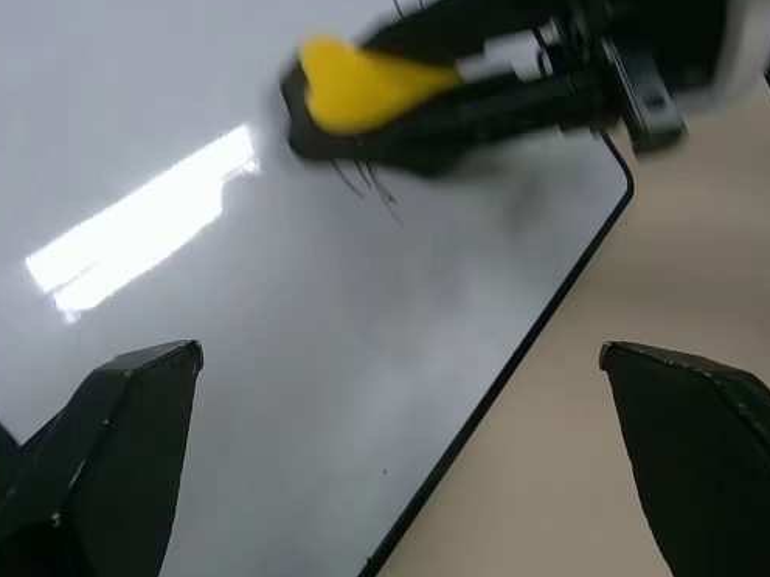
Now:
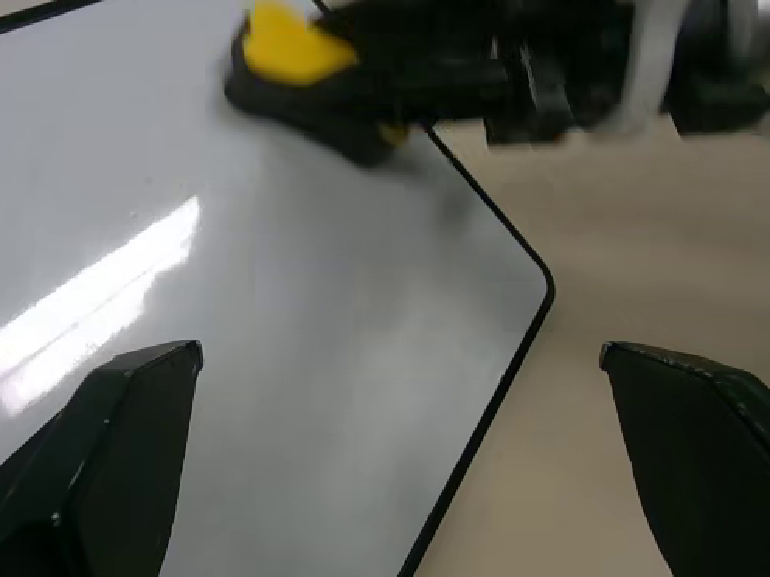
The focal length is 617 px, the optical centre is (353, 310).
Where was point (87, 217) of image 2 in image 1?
[248, 57]
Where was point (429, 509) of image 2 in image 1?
[509, 346]
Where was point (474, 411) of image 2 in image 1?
[551, 275]
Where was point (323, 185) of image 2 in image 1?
hidden
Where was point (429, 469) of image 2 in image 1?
[511, 313]
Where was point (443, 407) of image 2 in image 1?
[526, 266]
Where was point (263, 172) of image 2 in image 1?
hidden
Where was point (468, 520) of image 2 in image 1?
[540, 362]
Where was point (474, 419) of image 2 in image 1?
[551, 281]
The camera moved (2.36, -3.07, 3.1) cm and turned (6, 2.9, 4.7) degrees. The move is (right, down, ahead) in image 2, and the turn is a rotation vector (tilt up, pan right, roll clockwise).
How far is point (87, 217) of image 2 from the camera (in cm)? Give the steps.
Match in image 1: (248, 57)
Lens distortion: small
Without the rotation = (248, 57) rotated by (-6, -2.9, -4.7) degrees = (203, 138)
Disparity in x = 203 - 87 = 116 px
Pixels from centre = 203 - 353 = -150 px
Depth = (focal length * move right - pixels from centre * move ahead) / disparity = (617 * 2.36 - (-150) * 3.1) / 116 = (1456.12 - (-465)) / 116 = 1921.12 / 116 = 16.6 cm
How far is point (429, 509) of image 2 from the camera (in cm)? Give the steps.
Match in image 1: (509, 346)
Lens distortion: small
Without the rotation = (509, 346) rotated by (-6, -2.9, -4.7) degrees = (483, 399)
Disparity in y = 399 - 509 = -110 px
Pixels from centre = 399 - 310 = 89 px
Depth = (focal length * move down - pixels from centre * move ahead) / disparity = (617 * (-3.07) - 89 * 3.1) / (-110) = (-1894.19 - 275.9) / (-110) = -2170.09 / (-110) = 19.7 cm
